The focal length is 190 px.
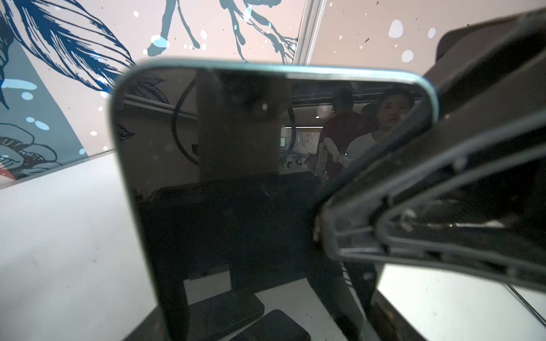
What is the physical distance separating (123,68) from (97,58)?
0.034 metres

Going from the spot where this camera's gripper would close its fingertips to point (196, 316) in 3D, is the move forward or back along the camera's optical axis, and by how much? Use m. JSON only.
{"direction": "back", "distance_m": 0.026}

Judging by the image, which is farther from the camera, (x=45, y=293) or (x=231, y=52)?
(x=231, y=52)

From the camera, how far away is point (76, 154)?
1.089 feet

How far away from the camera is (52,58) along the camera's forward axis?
263 millimetres

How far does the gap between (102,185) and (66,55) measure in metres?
0.179

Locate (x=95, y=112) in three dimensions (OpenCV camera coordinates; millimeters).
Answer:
(-301, -87, 326)

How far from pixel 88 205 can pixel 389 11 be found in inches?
25.87

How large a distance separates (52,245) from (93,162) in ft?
0.445

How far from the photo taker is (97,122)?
13.18 inches

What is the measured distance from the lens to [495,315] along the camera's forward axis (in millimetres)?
263

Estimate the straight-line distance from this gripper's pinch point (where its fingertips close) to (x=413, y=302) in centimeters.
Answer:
27.4

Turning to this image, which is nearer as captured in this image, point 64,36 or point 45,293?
point 45,293

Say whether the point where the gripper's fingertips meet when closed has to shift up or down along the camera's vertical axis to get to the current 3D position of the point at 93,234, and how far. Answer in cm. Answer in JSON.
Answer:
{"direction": "down", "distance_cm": 3.0}

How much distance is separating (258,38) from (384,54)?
0.310 m

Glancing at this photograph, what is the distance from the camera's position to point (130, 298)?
0.669 ft

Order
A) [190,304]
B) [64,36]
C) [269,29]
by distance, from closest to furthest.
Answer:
[190,304] < [64,36] < [269,29]

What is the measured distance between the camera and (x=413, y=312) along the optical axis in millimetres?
246

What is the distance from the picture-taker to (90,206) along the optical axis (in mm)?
264

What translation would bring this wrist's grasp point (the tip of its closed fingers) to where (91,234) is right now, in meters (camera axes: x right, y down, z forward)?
(-0.226, 0.029, 0.145)

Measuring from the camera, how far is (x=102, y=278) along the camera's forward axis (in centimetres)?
21.1

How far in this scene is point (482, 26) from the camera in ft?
0.228

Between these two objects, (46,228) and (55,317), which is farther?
(46,228)

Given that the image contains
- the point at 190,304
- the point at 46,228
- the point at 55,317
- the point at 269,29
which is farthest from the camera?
the point at 269,29

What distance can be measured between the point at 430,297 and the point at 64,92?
598mm

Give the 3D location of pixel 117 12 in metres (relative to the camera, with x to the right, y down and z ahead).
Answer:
(-0.232, -0.217, 0.287)

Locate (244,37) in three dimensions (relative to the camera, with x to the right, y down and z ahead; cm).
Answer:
(-6.5, -28.8, 45.5)
